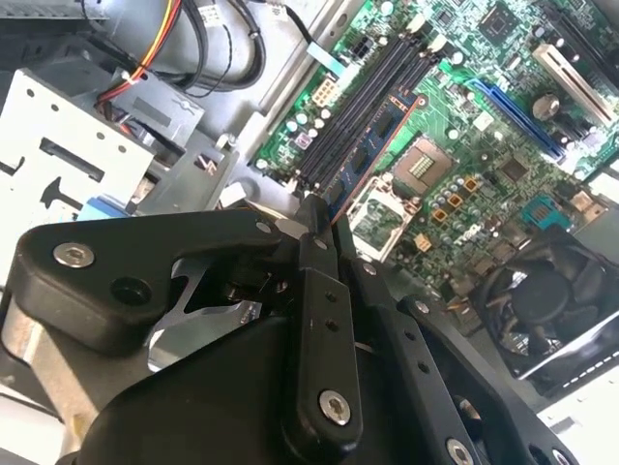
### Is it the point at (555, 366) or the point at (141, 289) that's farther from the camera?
The farther one is the point at (555, 366).

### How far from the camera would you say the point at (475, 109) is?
12.0 in or so.

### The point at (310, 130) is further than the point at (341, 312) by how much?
Looks like 8.4 in.

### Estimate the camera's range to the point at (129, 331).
Looks like 2.6 in.

